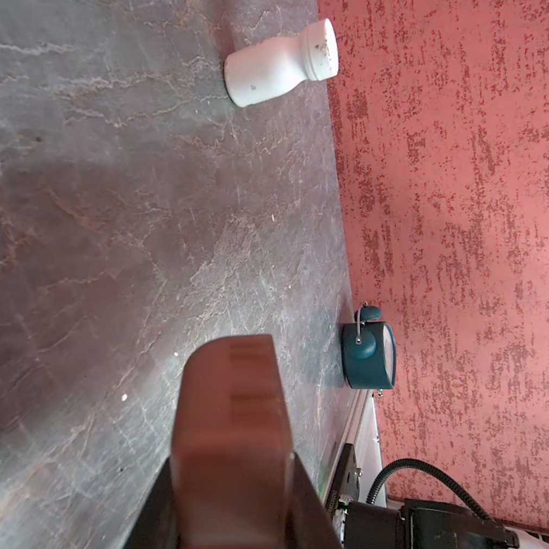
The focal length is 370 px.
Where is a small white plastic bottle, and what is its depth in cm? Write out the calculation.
Pixel: (272, 66)
Opposite edges: (226, 84), (335, 45)
Apparent span = √((335 - 226)² + (84 - 45)²) = 116 px
Real span ≈ 7.5 cm
Distance from the camera = focal length · real span / apparent span = 370 · 7.5 / 116 = 23.9 cm
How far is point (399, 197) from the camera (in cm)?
58.0
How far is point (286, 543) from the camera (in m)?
0.071
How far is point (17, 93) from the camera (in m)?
0.128
